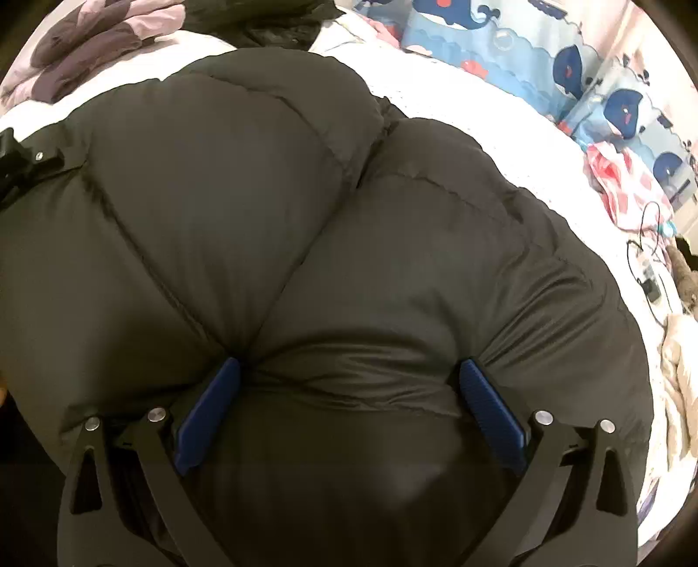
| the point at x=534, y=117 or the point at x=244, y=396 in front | The point at x=244, y=396 |
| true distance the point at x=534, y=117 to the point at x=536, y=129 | 78 millimeters |
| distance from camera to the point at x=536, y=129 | 470 millimeters |
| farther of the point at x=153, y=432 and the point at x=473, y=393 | The point at x=473, y=393 |
